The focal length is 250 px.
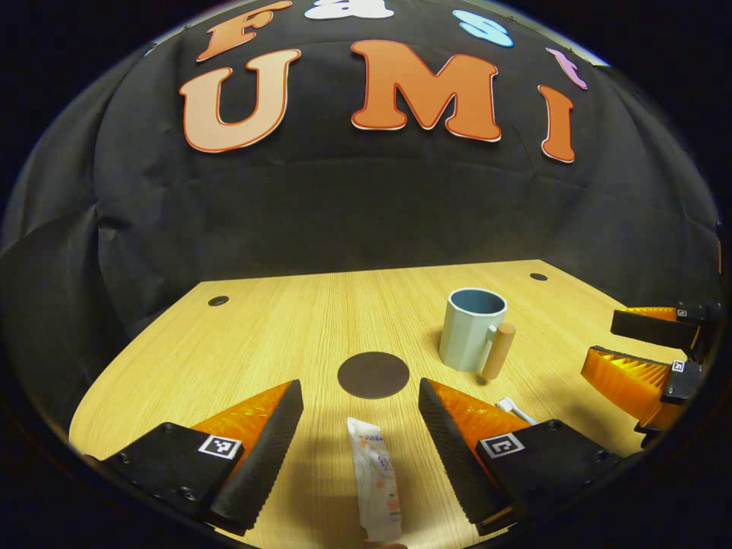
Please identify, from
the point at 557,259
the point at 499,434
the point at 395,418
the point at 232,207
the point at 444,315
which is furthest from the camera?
the point at 557,259

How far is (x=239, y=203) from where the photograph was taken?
1.523 feet

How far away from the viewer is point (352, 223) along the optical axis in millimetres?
519

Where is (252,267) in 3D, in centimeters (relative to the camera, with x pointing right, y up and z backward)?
(-27.3, 2.1, -54.5)

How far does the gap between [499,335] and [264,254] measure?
50.6cm

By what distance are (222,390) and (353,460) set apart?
182 mm

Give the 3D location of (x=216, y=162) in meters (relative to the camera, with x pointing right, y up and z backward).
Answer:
(-0.320, 0.281, -0.404)

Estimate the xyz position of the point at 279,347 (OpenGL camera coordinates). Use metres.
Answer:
(-0.122, -0.117, -0.316)

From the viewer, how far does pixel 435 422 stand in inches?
3.88

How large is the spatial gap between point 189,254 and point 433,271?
0.610 metres

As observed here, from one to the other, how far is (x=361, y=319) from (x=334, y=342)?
0.071m

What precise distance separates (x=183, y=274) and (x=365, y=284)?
0.486 metres

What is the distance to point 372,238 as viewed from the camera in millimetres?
540

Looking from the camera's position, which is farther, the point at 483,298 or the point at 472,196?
the point at 472,196

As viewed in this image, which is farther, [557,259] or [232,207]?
[557,259]

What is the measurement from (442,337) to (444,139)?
1.497ft

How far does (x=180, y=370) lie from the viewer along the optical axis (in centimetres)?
24.8

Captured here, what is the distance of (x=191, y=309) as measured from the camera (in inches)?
16.21

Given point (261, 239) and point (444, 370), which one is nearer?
point (444, 370)

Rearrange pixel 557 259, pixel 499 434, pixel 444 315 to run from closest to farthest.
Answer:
pixel 499 434
pixel 444 315
pixel 557 259

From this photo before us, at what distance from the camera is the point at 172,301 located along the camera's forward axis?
1.623 ft

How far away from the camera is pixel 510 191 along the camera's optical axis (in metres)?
0.509

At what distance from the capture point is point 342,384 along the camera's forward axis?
0.254m
